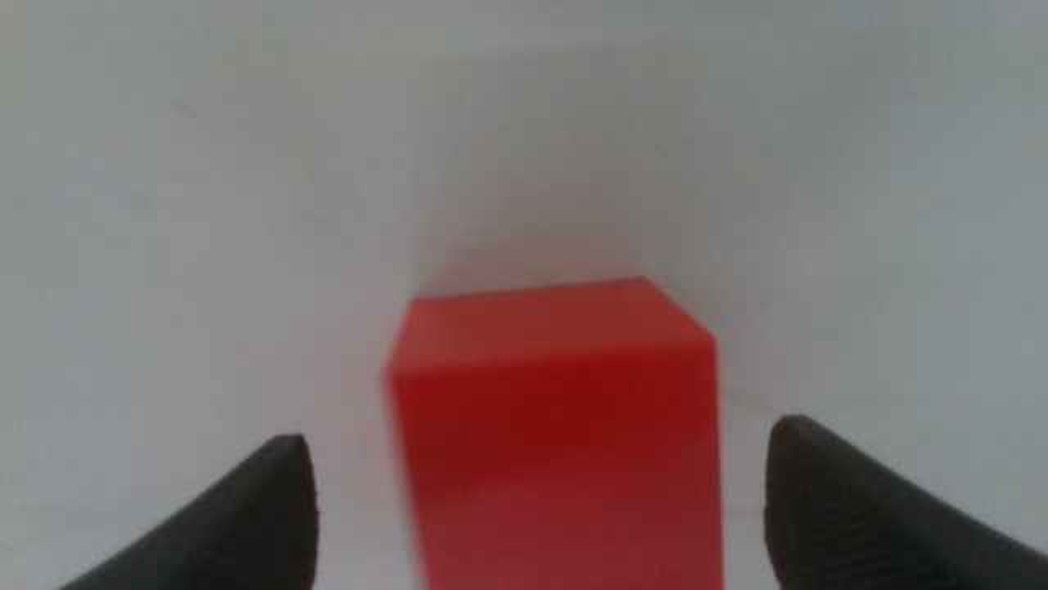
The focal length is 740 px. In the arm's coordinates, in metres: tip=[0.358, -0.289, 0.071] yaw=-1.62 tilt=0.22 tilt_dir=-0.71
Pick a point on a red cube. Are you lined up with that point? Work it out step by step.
Red cube: pixel (557, 435)
Going straight down, the gripper lands at: (545, 482)
Error right in the picture: about 0.003 m
Error up in the picture: about 0.008 m
Picture right, in the arm's axes = (cos(yaw), sin(yaw)) = (cos(-1.62), sin(-1.62)) = (-0.049, -0.999)
Picture up, in the arm's axes = (-sin(yaw), cos(yaw)) = (0.999, -0.049)
Move = error right * picture right + error up * picture up = 0.003 * (-0.049, -0.999) + 0.008 * (0.999, -0.049) = (0.008, -0.003) m
Target = tip + move = (0.358, -0.289) + (0.008, -0.003) = (0.366, -0.292) m
Length of the move = sqrt(0.008^2 + (-0.003)^2) = 0.009 m
Lined up (within 0.02 m)? 0.009 < 0.02, so yes
